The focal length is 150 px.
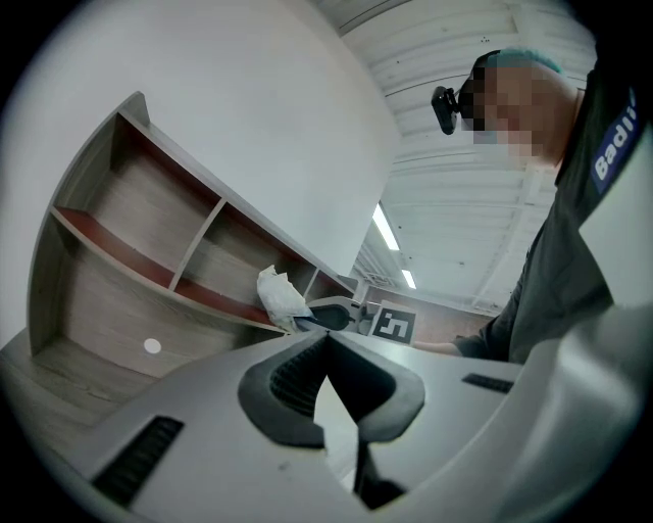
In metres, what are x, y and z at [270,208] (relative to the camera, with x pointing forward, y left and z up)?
(0.470, 0.182, 0.165)

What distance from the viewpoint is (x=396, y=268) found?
4.43 metres

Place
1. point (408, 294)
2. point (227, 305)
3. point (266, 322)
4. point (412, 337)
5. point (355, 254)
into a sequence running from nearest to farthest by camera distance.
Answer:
point (412, 337) → point (227, 305) → point (266, 322) → point (355, 254) → point (408, 294)

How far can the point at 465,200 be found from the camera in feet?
5.04

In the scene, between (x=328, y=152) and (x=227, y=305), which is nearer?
(x=227, y=305)

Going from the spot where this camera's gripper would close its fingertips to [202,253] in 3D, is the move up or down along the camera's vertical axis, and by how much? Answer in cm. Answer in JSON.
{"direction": "up", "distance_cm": 6.9}

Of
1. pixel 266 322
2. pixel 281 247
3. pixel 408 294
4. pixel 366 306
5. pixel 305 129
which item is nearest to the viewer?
pixel 366 306

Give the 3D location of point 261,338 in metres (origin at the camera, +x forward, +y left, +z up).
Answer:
(0.448, 0.212, -0.257)

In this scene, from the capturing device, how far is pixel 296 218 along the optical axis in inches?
21.43

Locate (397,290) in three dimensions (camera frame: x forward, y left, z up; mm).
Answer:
(5606, -2730, -1202)

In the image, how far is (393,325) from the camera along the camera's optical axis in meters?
0.20

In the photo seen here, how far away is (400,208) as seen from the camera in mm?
2326

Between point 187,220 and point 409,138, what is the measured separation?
196.5cm

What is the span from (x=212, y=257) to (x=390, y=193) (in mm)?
2404

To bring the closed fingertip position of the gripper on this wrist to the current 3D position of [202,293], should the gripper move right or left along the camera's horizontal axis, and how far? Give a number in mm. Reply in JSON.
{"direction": "left", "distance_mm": 302}

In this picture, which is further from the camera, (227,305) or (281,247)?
(281,247)

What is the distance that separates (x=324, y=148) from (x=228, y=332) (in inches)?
31.18

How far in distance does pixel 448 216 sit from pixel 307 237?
2377 mm

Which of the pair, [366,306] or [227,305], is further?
[227,305]

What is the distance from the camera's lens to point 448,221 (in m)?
2.00

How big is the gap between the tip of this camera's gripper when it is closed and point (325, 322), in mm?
164

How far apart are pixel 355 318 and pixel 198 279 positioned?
40.2cm

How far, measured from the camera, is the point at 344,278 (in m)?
0.71

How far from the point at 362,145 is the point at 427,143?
43.05 inches

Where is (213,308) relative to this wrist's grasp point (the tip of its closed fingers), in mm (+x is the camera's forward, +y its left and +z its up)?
(161, 243, -49)

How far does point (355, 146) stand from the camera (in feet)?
2.39

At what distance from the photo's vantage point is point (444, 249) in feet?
8.66
